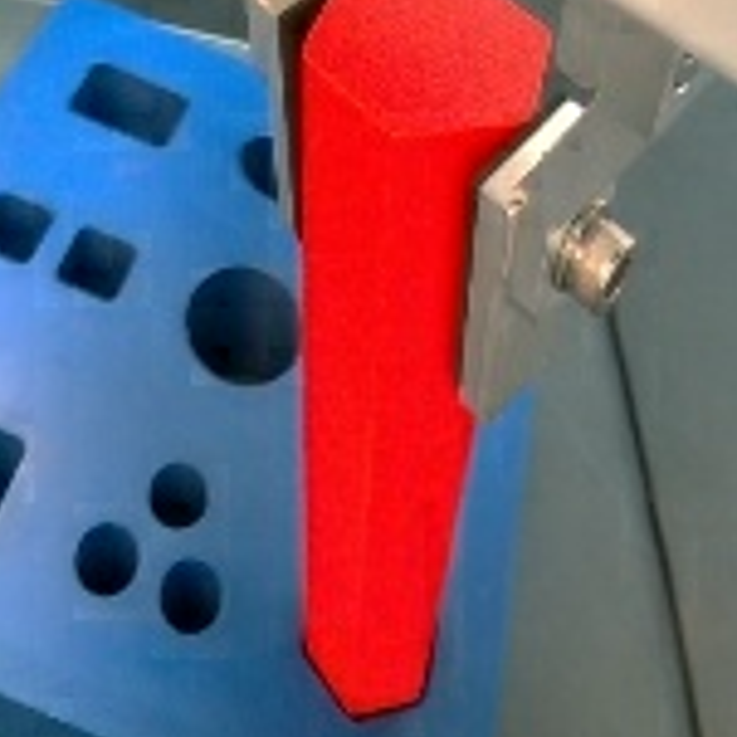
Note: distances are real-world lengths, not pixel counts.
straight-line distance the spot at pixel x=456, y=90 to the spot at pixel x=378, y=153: 0.014 m
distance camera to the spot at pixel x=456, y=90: 0.117 m
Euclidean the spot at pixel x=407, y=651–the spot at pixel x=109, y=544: 0.099 m
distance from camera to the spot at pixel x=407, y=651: 0.197 m
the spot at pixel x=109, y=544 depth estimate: 0.234 m
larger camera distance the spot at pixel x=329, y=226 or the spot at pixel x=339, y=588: the spot at pixel x=339, y=588
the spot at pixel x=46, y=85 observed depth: 0.316 m
